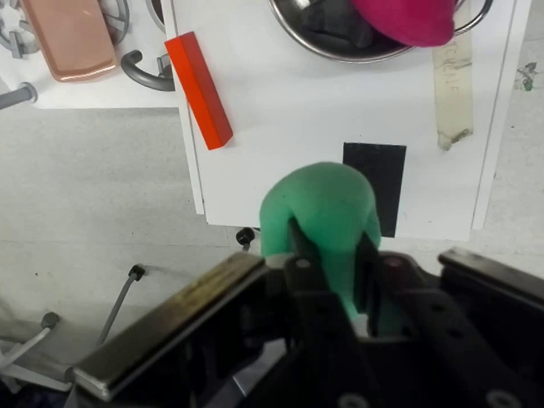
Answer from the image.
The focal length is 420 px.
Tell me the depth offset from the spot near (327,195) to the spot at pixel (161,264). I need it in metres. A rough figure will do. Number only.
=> 1.38
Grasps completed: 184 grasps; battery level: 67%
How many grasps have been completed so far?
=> So far, 184 grasps have been completed.
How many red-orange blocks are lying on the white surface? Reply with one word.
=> One
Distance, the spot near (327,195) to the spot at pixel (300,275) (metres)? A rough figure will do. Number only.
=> 0.04
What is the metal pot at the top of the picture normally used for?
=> It is normally used for cooking food.
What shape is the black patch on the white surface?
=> A rectangle
